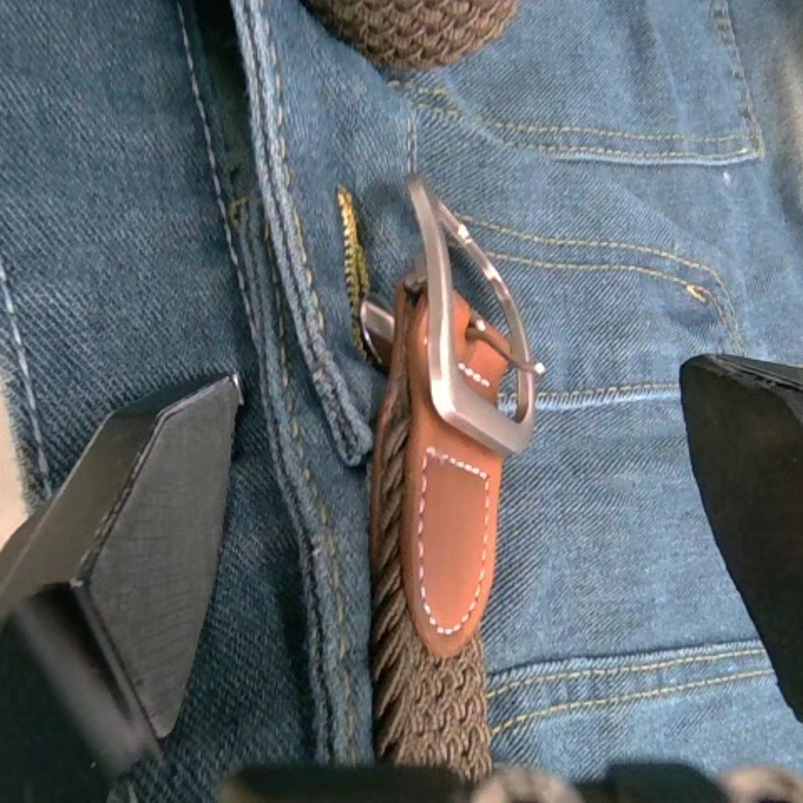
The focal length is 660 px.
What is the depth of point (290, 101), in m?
0.107
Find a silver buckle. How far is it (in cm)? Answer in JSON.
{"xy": [462, 409], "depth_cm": 10.1}
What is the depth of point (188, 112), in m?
0.108
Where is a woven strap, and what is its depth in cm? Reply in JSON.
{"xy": [429, 698], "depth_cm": 9.0}
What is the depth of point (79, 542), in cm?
6.1
